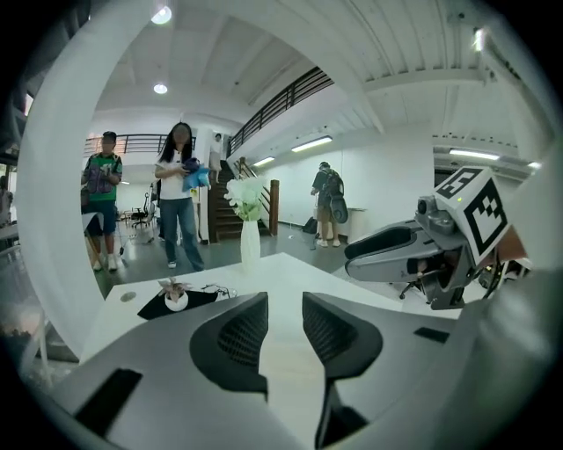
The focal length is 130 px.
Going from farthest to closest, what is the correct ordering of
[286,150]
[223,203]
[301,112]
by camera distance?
[286,150], [223,203], [301,112]

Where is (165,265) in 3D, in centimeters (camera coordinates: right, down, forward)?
(-150.2, 51.0, 134.6)

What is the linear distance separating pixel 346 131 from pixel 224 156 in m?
4.922

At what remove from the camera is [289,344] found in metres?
0.221

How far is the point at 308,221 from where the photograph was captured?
11.542ft

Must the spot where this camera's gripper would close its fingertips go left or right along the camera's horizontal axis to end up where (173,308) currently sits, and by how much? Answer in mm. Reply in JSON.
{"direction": "left", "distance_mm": 280}

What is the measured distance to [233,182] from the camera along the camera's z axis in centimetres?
38.0

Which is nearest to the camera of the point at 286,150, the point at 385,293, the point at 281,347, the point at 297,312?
the point at 281,347

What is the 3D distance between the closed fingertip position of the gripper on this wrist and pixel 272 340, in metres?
0.227

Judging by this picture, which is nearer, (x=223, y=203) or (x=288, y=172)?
(x=223, y=203)

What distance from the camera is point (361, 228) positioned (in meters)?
2.449

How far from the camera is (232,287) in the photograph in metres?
0.404

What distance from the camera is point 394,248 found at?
120mm

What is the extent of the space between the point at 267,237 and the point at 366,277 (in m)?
2.761

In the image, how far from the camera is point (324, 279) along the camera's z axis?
1.572 ft

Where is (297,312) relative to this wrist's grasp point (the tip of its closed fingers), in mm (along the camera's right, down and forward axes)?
(32, 177, 207)

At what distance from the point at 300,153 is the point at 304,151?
0.524ft

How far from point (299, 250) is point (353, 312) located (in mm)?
2214

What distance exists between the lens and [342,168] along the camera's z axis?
2.798 m

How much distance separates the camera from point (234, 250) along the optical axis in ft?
6.785

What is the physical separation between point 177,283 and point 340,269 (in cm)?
171.1

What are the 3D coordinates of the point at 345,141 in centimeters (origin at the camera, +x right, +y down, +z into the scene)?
(147.5, -199.9, 265.6)

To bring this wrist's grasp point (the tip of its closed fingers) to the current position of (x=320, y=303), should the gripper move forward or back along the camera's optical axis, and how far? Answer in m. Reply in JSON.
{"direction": "back", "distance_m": 0.022}

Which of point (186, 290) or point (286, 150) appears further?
point (286, 150)

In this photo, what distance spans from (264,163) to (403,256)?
5.241m

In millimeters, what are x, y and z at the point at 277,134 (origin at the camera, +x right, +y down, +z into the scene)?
(-122, -2169, 2776)

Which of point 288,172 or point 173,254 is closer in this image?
point 173,254
